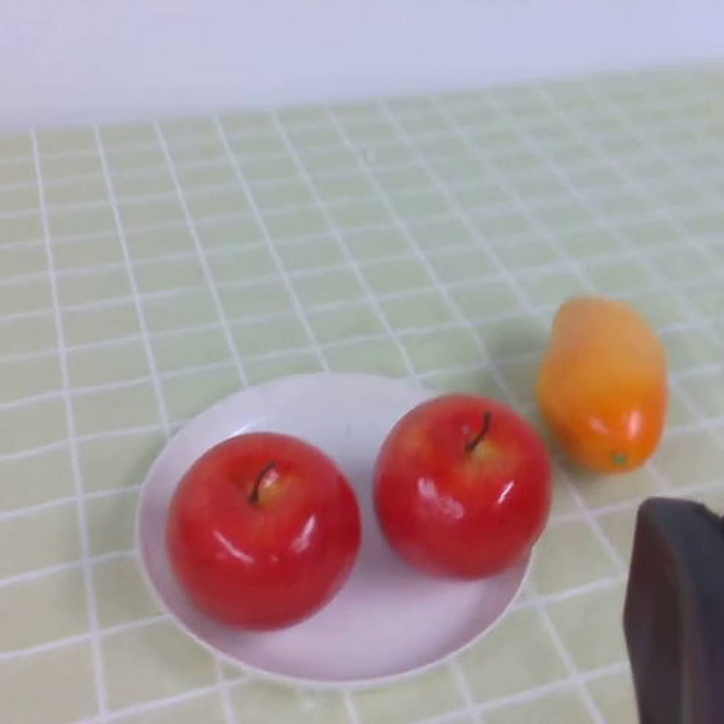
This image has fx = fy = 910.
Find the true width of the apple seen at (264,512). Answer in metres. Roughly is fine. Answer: roughly 0.08 metres
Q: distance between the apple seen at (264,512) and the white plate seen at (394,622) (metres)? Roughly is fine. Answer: roughly 0.09 metres
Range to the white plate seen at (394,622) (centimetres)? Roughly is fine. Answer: roughly 40 centimetres
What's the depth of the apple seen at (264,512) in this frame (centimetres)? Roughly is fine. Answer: roughly 36 centimetres
